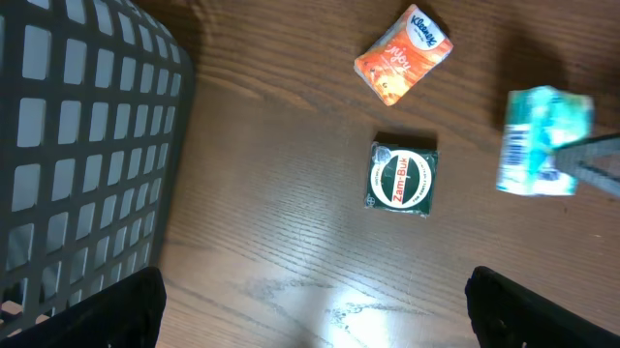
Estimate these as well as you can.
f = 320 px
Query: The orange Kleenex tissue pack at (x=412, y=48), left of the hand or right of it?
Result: right
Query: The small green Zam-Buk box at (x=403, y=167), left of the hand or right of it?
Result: right
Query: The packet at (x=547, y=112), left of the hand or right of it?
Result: right
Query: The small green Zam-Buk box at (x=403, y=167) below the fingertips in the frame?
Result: no
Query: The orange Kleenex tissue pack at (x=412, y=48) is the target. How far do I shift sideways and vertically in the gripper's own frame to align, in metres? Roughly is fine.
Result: right by 0.09 m, up by 0.05 m
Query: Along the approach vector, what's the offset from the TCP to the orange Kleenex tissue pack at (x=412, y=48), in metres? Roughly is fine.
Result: 0.22 m
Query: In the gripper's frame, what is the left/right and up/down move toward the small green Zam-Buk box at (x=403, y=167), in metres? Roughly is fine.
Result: right by 0.08 m, down by 0.05 m
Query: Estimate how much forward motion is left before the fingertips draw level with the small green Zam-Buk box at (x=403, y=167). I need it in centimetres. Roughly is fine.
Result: 20 cm
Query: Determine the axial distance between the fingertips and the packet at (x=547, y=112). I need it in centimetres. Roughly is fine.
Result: 15 cm
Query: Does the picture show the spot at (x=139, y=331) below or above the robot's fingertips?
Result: below
